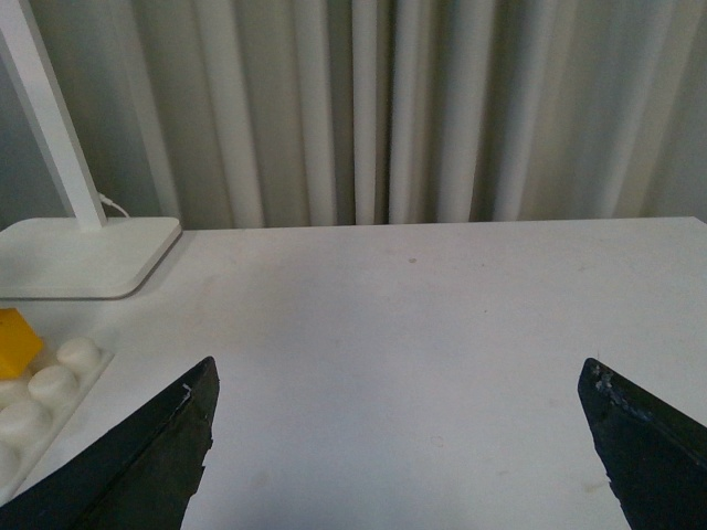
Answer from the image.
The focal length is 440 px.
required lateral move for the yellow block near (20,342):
Left.
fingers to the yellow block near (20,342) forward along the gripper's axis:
15.6 cm.
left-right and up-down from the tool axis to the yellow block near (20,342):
Left by 23.6 cm, down by 12.2 cm.
